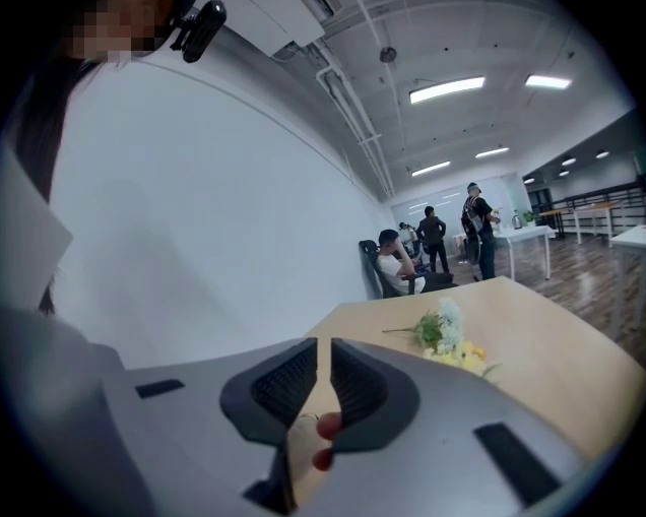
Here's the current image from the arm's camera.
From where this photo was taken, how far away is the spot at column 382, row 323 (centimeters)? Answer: About 58.9 centimeters from the camera.
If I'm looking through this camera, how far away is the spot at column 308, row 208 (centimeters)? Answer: I'd say 100.9 centimeters.
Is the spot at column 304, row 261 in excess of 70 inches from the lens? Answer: no
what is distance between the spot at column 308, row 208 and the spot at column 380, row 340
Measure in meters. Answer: About 0.872 meters, straight-line.
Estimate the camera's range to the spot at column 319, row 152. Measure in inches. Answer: Depth: 56.3 inches.
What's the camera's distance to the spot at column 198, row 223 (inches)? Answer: About 16.4 inches.
